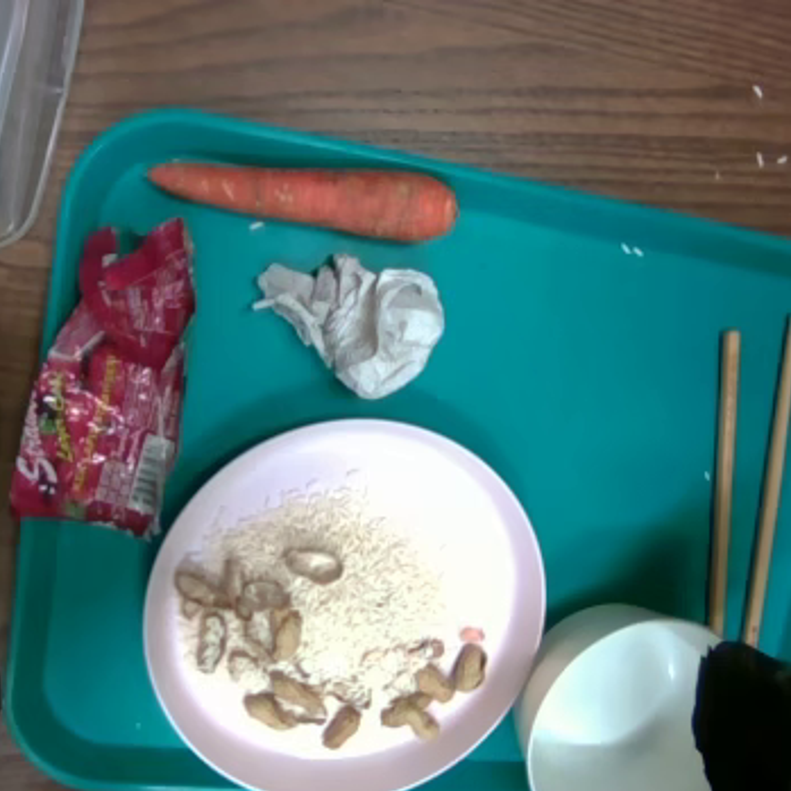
### If a level laser beam moves upward across the image from its bottom, which of the orange carrot or the red wrapper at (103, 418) does it cross first?
a: the red wrapper
b: the orange carrot
a

### Drag the red wrapper horizontally toward the nearest side edge of the frame. Which of its sides is at the front, left or right?
a: left
b: right
a

### Suppose the gripper grabbed at its current spot and missed the red wrapper; from the camera's view, was the miss to the right or left of the red wrapper?
a: left
b: right
b

